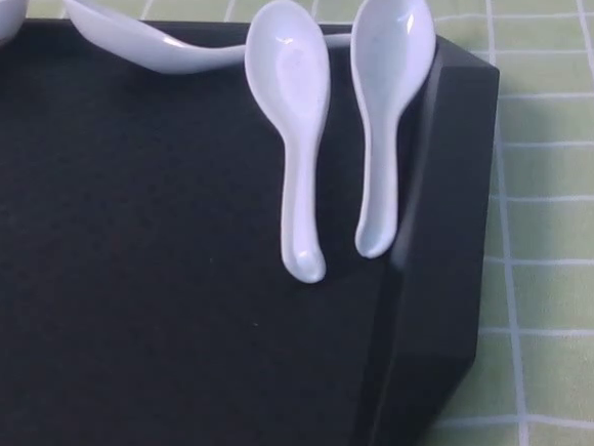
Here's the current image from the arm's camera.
How far does the point at <325, 12> lie from the point of view of this shot? [inches] Just the number.

20.0

Tell me the distance from the viewpoint to the point at <67, 444>. [inches] Just the number.

11.4

So how far away from us is the point at <23, 155> in this picture? [inches] Just the number.

16.6

what is distance of the point at <167, 351> to the camera
[inches] Just the number.

12.5

